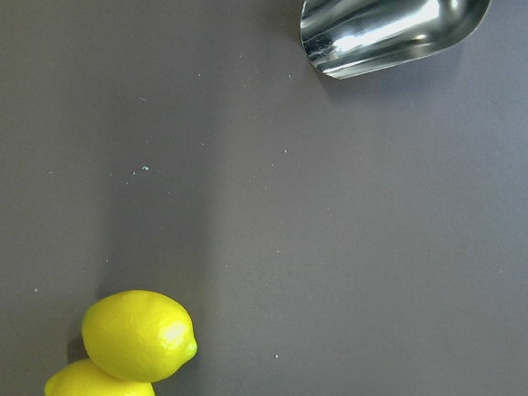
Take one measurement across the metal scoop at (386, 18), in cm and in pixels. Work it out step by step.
True span ≈ 14.1 cm
Edge pixels: (300, 18), (482, 18)
Apparent span = 482 - 300 = 182 px
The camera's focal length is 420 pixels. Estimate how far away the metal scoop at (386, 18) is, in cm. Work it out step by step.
Depth = focal length × true span / apparent span = 420 × 14.1 / 182 = 32.5 cm
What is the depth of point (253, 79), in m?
0.353
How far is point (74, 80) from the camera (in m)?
0.348
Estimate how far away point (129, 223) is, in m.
0.359
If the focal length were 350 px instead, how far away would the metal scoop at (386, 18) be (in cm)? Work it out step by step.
Depth = focal length × true span / apparent span = 350 × 14.1 / 182 = 27.1 cm
